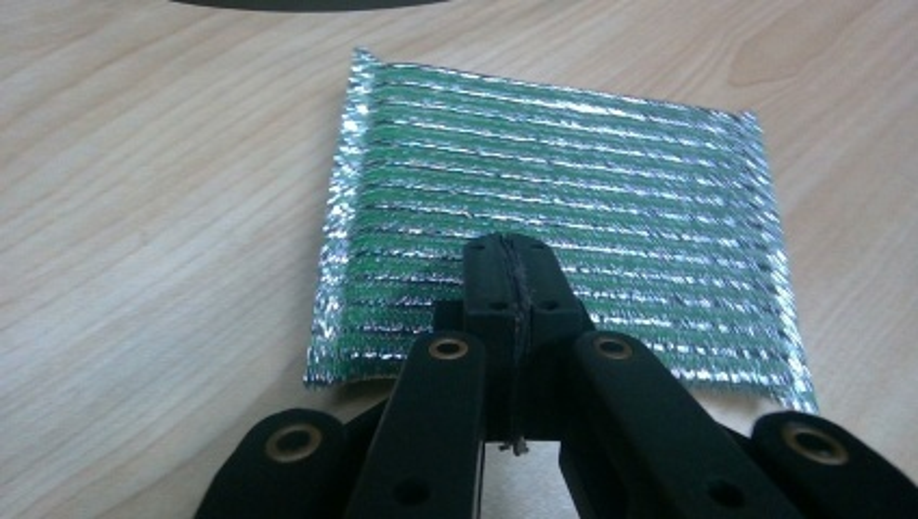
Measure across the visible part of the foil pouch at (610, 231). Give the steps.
Real span ≈ 13.9 cm
Endpoints: (328, 218), (783, 240)
Span in pixels = √((783 - 328)² + (240 - 218)²) = 456 px
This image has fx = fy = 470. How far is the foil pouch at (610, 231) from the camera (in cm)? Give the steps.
Depth = focal length × real span / span in pixels = 470 × 13.9 / 456 = 14.3 cm
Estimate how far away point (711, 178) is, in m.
0.15
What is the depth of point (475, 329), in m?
0.08
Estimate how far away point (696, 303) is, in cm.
13.5
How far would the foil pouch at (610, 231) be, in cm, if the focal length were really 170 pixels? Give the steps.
Depth = focal length × real span / span in pixels = 170 × 13.9 / 456 = 5.2 cm
